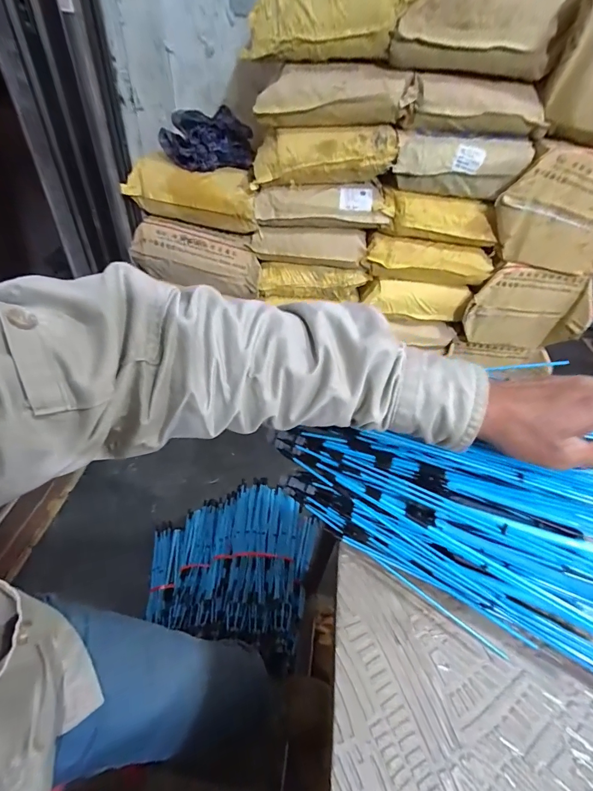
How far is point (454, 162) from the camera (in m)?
0.984
